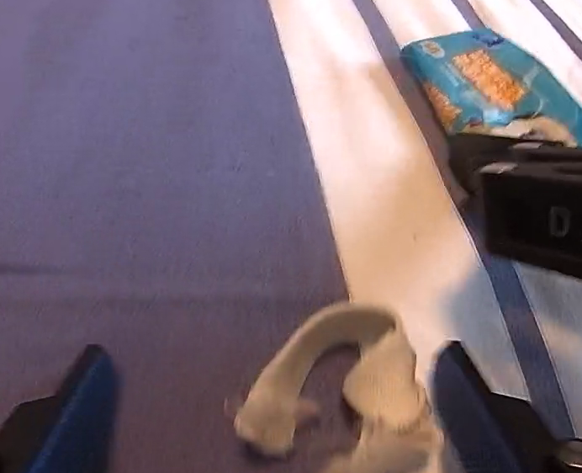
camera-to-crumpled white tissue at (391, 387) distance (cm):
10.4
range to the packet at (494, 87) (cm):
16.6
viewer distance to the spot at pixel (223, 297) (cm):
13.3
